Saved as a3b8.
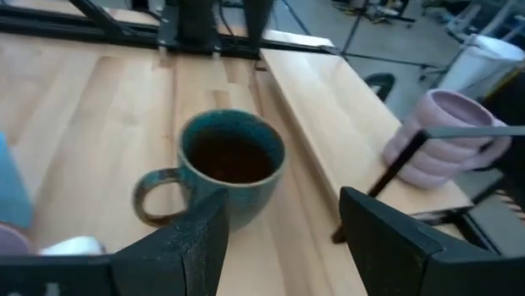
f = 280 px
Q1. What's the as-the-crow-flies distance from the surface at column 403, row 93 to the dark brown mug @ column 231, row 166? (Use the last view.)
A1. Close to 2.74 metres.

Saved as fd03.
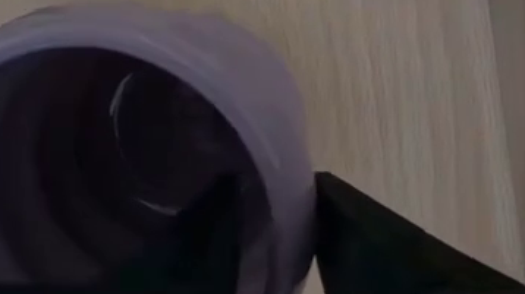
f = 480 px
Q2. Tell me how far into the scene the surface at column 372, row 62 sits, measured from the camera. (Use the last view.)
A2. Its depth is about 0.18 metres.

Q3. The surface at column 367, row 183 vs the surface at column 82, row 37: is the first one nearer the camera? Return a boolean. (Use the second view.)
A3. False

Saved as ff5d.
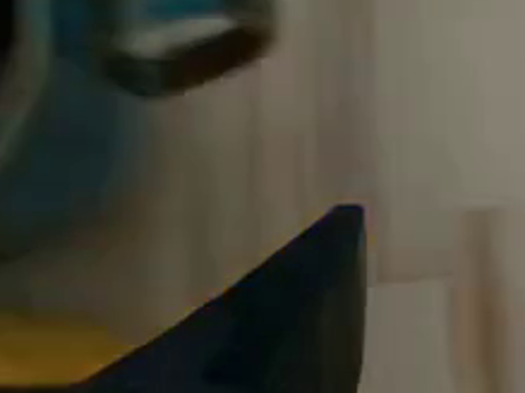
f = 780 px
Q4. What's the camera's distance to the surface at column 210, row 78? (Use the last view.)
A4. About 0.24 metres.

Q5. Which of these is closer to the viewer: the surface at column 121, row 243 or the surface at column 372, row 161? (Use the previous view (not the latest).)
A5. The surface at column 121, row 243, by the look of it.

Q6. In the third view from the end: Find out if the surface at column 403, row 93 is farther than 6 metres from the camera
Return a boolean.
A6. False

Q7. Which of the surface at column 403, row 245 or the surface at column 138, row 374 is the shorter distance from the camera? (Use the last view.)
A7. The surface at column 138, row 374 is nearer the lens.

